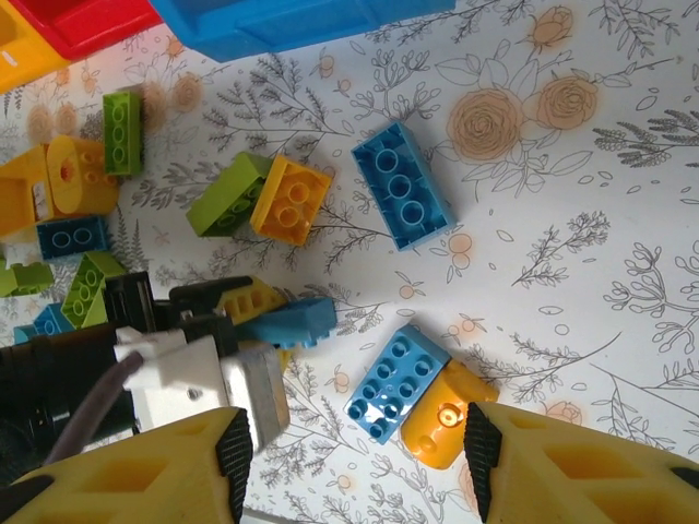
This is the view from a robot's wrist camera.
Would a small move of the gripper to the camera's right take it farther from the lime green brick at (20, 281)? -> Yes.
From the camera's spot, on which side of the green lego at (224, 207) should I tell someone to look for the lime green brick at (20, 281), right or left? -> Left.
